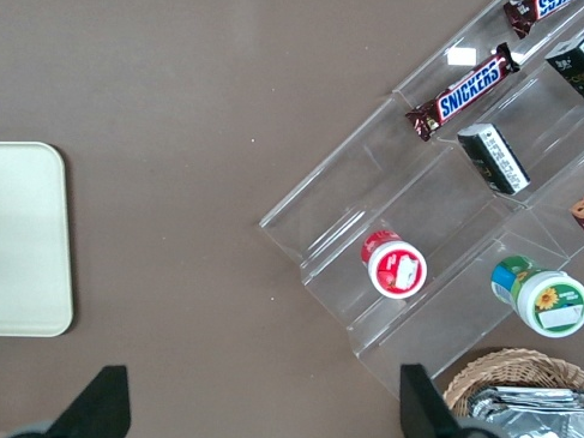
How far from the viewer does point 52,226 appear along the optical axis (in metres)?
0.611

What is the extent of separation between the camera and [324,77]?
0.573m

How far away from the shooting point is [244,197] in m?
0.600

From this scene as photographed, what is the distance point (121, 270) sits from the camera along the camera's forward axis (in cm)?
62.0

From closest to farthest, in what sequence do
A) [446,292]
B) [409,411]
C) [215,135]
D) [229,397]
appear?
1. [409,411]
2. [446,292]
3. [215,135]
4. [229,397]

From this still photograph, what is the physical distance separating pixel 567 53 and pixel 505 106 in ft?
0.392

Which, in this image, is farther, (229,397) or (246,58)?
(229,397)

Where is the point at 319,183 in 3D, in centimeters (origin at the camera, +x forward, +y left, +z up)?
(59.2, -3.4, 4.5)

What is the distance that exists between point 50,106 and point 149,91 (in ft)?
0.404

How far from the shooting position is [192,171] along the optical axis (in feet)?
1.955

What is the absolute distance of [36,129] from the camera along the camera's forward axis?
59.3cm

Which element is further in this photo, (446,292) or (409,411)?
(446,292)

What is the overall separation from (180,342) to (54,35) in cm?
41.3

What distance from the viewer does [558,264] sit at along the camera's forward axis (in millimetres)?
489

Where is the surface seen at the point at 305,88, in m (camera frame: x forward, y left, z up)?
(0.575, -0.016, 0.160)

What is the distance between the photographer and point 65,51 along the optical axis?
577 millimetres

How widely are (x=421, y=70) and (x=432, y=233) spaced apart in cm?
20.0

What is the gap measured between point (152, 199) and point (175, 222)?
40mm

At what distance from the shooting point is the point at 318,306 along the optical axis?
62.1 cm

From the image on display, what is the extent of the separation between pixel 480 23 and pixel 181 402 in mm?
610

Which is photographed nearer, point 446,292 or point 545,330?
point 545,330

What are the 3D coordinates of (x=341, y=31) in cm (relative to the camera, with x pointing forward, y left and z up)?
(56.4, -5.9, 22.4)

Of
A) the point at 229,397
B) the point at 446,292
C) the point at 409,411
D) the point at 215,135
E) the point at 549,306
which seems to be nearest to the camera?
the point at 409,411
